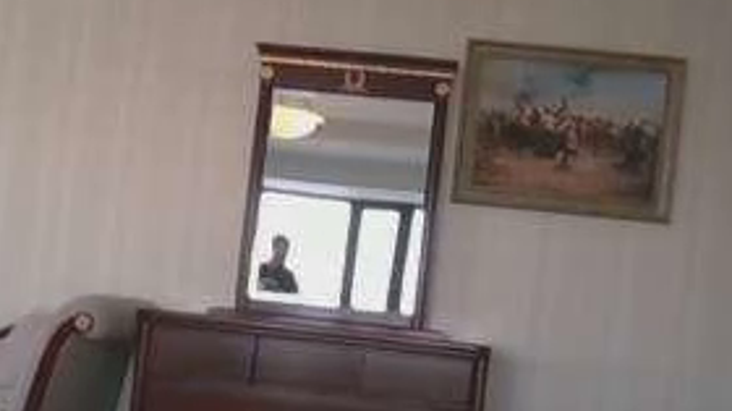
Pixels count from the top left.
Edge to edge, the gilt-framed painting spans 0.78 m.
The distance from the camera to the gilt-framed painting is 3.72 m.
